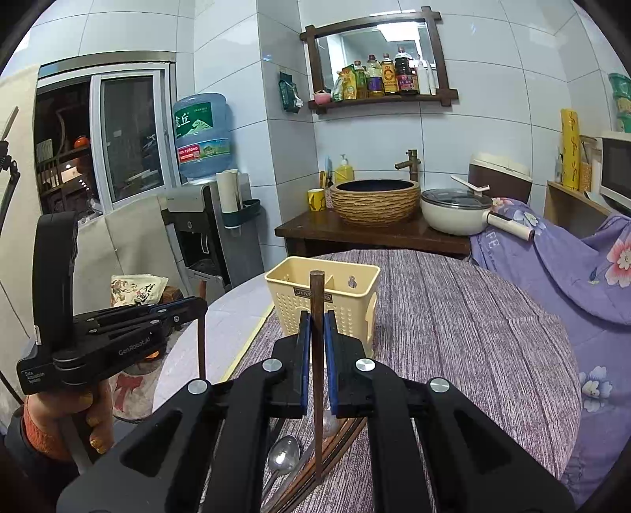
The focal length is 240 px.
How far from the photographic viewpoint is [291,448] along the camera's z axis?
21.8 cm

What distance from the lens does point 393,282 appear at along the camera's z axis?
1.810 feet

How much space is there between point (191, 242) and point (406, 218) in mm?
982

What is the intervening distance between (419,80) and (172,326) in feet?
3.986

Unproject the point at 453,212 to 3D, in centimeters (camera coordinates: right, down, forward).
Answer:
(44.9, -13.7, 69.2)

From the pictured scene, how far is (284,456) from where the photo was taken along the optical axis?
0.694 ft

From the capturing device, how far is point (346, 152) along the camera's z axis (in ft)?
4.024

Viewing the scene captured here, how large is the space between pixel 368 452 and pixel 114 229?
3.855 feet

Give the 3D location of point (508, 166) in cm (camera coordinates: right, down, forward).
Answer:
(78.1, -35.7, 70.3)

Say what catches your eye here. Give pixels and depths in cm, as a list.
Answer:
- spoon (283, 454): 21.3 cm

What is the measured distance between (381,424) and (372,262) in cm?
61.9

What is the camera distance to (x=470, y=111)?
2.726ft

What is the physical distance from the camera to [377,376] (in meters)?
0.068

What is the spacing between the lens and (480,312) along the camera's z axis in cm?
39.4

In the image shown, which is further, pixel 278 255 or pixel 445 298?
pixel 278 255

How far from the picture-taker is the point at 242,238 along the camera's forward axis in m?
1.115

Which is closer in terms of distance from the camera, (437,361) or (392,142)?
(437,361)

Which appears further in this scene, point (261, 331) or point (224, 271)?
point (224, 271)
